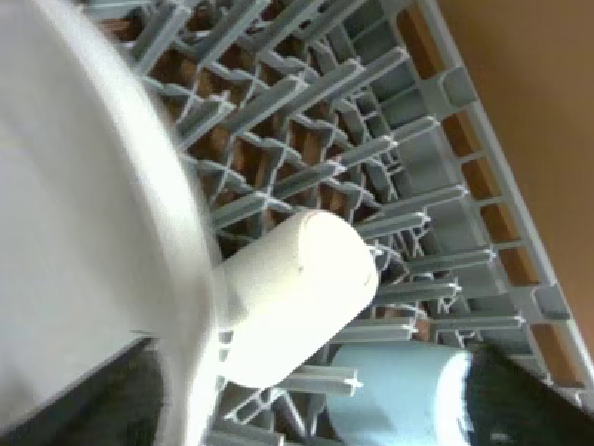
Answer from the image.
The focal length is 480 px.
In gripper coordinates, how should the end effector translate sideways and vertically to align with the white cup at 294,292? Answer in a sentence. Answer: It's 1.0 centimetres left and 7.8 centimetres down in the gripper's frame.
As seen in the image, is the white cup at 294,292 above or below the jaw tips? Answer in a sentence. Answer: In the image, the white cup at 294,292 is above the jaw tips.
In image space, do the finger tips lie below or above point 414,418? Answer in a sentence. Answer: The finger tips appear above point 414,418 in the photo.
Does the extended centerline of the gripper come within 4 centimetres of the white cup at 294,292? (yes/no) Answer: no
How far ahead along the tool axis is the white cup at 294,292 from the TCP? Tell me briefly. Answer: 12.7 centimetres in the pointing direction.
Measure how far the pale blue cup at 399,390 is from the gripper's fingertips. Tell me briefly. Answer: 21.1 centimetres.
